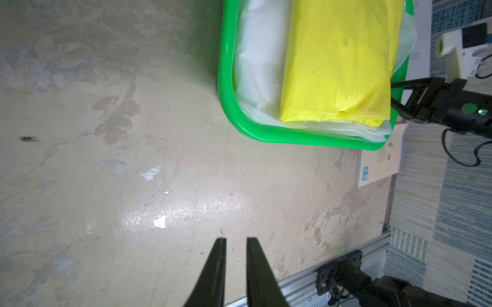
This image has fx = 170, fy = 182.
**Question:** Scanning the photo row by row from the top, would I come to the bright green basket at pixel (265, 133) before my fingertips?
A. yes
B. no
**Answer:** A

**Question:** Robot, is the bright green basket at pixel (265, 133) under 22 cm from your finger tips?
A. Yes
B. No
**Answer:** A

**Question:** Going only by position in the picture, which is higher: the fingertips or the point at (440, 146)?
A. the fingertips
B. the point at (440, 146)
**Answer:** B

